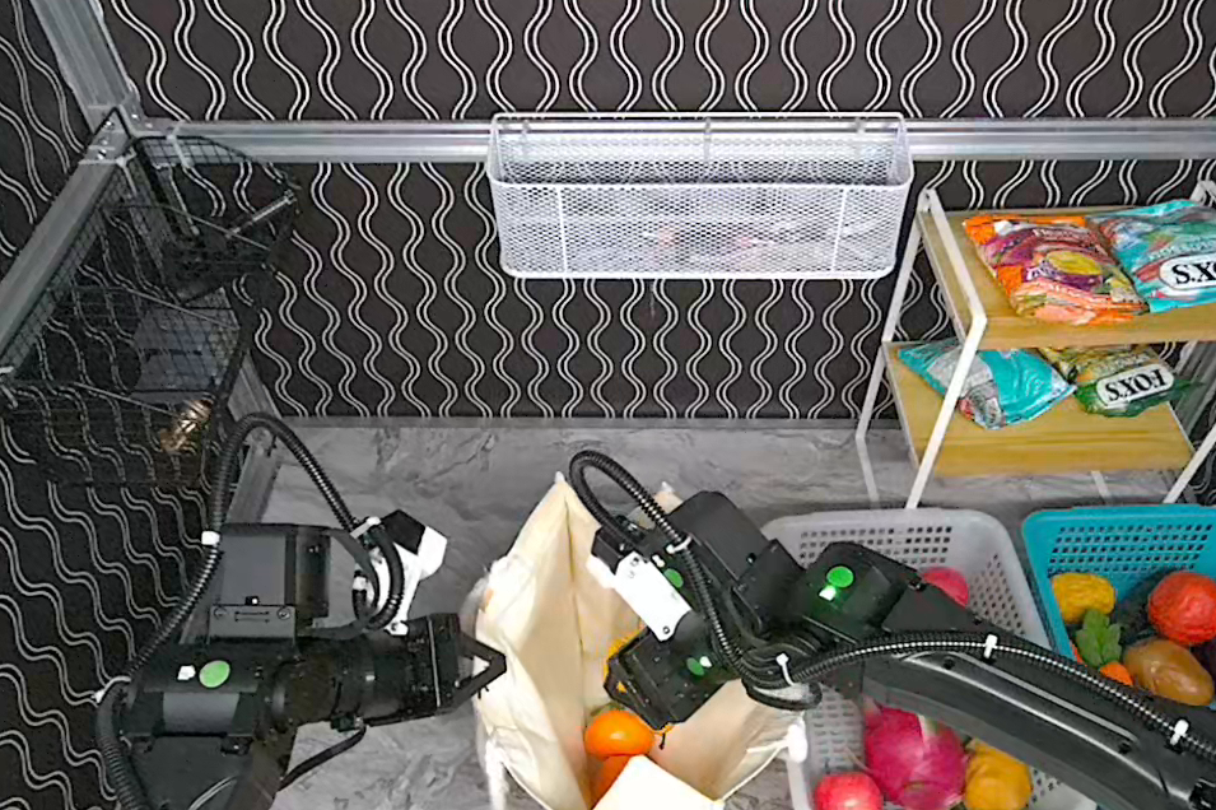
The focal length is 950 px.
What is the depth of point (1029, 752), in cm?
59.2
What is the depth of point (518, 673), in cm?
75.2
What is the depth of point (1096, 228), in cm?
90.3
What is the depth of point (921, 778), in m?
0.848
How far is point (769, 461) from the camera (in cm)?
120.9
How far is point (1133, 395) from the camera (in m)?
1.008
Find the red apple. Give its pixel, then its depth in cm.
(842, 796), 85.5 cm
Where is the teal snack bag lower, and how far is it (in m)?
(1005, 386), 1.007 m
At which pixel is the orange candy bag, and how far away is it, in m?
(1066, 270), 0.831 m
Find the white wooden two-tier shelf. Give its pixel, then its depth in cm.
(964, 282), 84.8 cm
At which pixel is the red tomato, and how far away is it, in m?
(1188, 606), 0.956 m
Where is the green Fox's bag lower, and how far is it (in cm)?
(1121, 378), 100.9 cm
